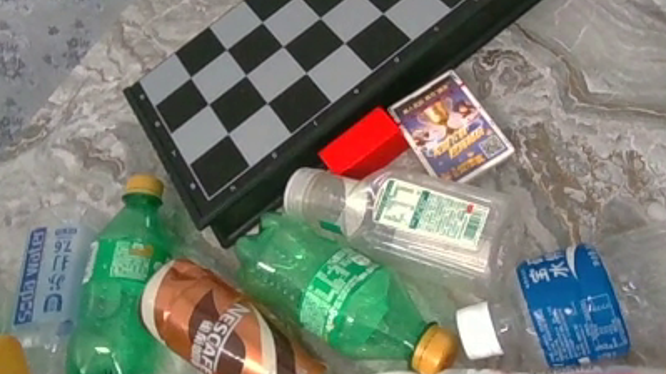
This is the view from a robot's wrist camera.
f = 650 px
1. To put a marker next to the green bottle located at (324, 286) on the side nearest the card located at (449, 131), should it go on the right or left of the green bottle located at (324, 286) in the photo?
Right.
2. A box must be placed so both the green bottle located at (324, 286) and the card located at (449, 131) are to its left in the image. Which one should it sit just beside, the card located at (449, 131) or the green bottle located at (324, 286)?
The card.
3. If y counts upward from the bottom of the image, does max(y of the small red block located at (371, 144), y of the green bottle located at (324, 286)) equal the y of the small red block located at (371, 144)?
Yes.
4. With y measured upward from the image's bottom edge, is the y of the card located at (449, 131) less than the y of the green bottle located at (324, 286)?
No.
